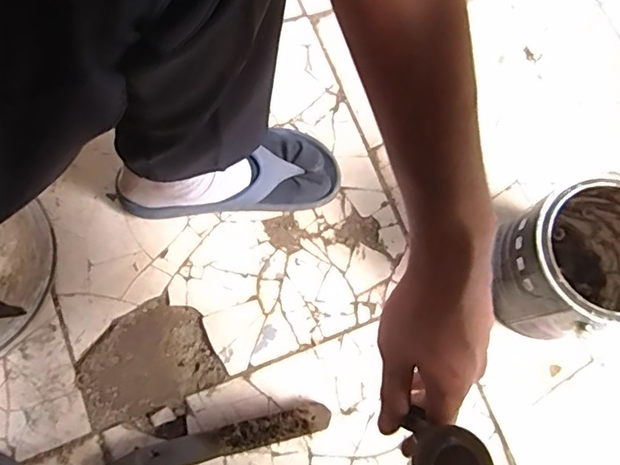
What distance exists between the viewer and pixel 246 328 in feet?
2.001

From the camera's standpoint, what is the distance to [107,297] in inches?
23.55

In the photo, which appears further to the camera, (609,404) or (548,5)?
(548,5)

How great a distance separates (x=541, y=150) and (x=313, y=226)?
0.327 m

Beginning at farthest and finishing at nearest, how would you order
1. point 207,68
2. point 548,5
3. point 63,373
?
point 548,5 > point 63,373 > point 207,68

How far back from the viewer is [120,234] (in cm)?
61.5

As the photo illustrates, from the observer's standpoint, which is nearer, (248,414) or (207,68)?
(207,68)

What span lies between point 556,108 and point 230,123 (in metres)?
0.492

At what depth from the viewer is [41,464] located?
54.8cm

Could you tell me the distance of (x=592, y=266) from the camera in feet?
2.091

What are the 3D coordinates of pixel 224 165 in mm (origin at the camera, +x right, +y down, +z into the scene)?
(-83, -65, 518)

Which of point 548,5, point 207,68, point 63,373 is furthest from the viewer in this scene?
point 548,5

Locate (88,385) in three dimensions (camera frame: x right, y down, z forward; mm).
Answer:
(-241, 166, 576)

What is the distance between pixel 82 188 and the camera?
2.039ft

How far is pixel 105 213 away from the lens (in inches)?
24.33

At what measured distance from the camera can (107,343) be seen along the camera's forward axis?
0.592 meters

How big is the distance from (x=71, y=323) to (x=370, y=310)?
1.102 ft

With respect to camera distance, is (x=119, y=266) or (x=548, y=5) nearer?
(x=119, y=266)

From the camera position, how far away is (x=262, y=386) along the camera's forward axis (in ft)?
1.956

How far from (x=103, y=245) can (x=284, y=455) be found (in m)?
0.311

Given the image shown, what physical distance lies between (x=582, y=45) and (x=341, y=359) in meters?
0.543

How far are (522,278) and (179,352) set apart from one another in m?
0.379

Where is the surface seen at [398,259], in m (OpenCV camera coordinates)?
(0.107, 0.033, 0.644)
